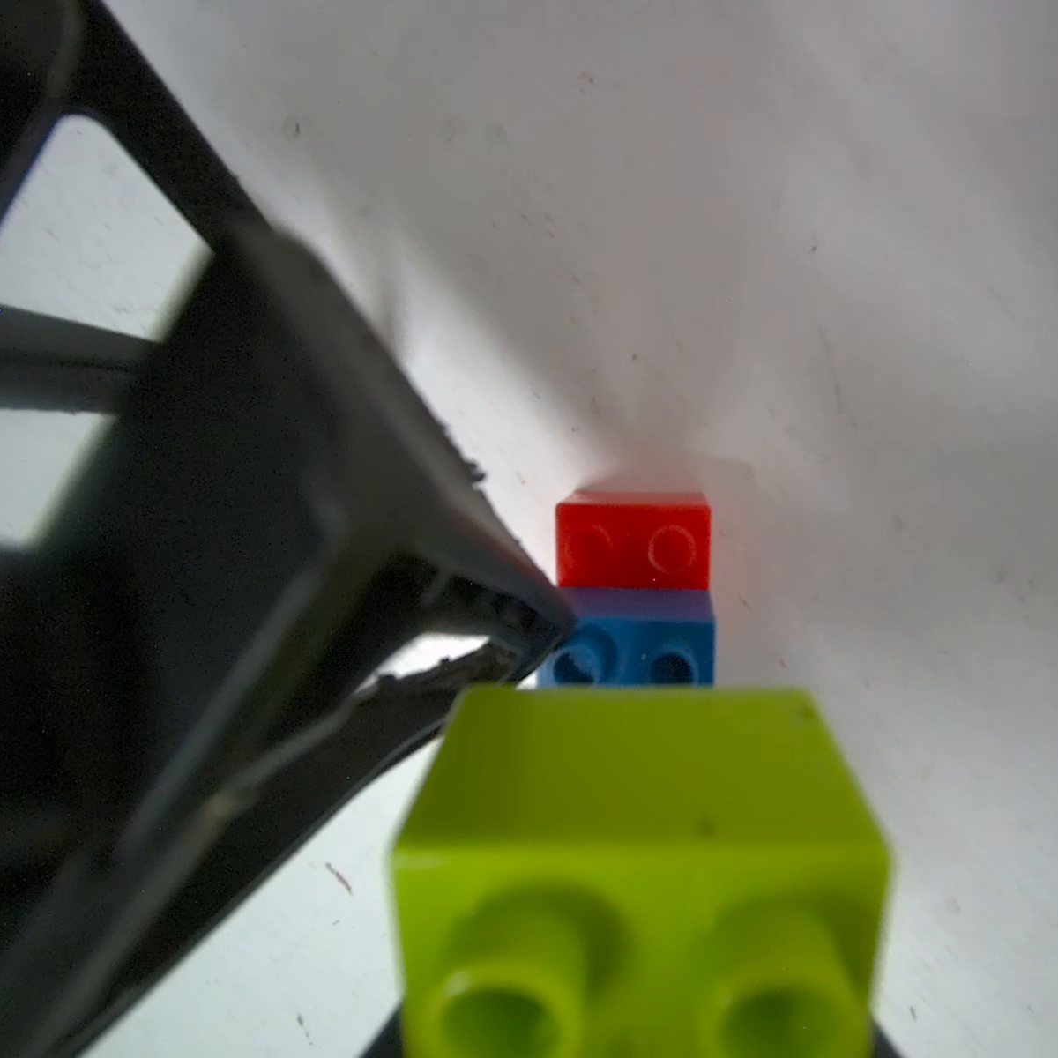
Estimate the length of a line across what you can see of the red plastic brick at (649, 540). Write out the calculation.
Real size ~ 3.1 cm
Endpoints: (558, 539), (709, 541)
Size in the image = sqrt((709 - 558)**2 + (541 - 539)**2) = 151 px
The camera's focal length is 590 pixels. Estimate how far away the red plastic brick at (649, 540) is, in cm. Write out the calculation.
Distance = focal length * real size / size in the image = 590 * 3.1 / 151 = 12.1 cm
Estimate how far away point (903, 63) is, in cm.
11.7
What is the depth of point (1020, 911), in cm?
14.4
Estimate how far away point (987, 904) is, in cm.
14.5
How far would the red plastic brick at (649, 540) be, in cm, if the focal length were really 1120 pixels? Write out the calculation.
Distance = focal length * real size / size in the image = 1120 * 3.1 / 151 = 23.0 cm
